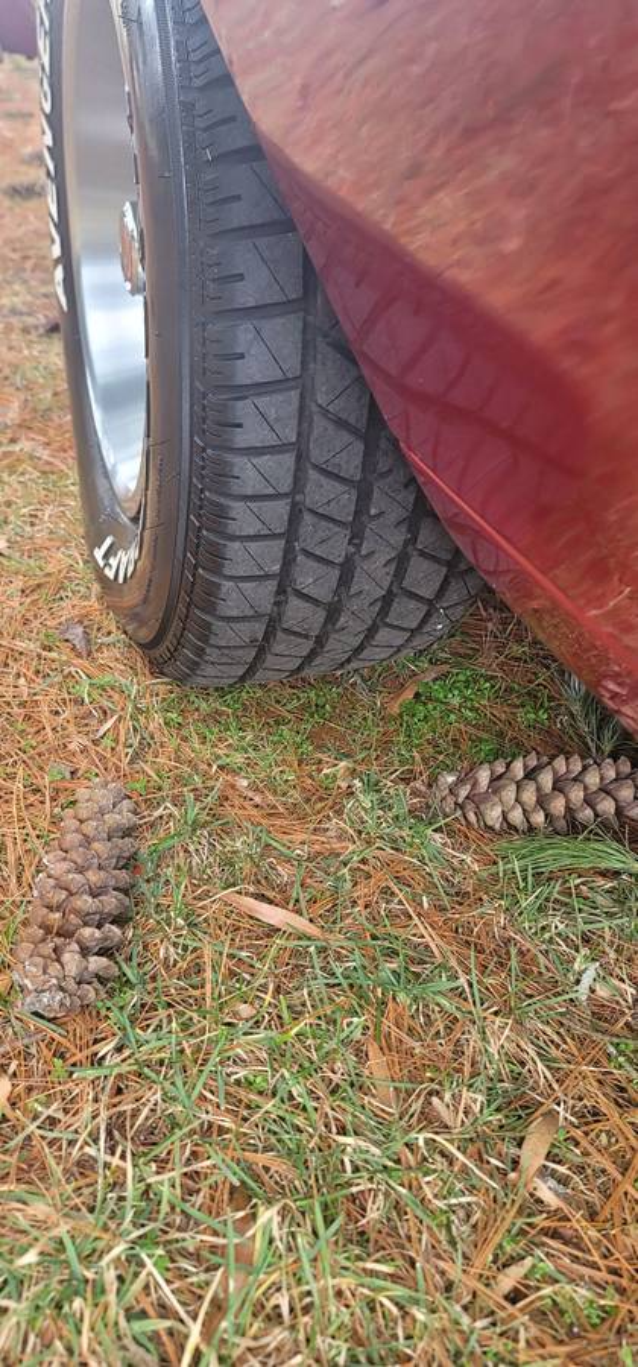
Operator: depth from camera for the pine cone at (79, 906)
Give it in cm. Roughly is fine.
Robot: Around 67 cm.
Operator: distance from camera to the point at (292, 754) (cm)? Roughly is fine.
Robot: Estimated at 82 cm.
Operator: From the camera, how far is the dry leaf at (239, 1256) (cm)? Roughly is fine.
Robot: About 56 cm.
Operator: From where this photo was taken, how far away is the point at (61, 991) (cm)? Roughly is fine.
Robot: It's 65 cm away.
Operator: Estimate how far from the lens the point at (44, 1153) is. Give it in cm. Roughly is fine.
Robot: Looks like 60 cm.
Operator: Depth to the point at (403, 892), please. Give it in cm. Roughly is fine.
Robot: About 73 cm from the camera.
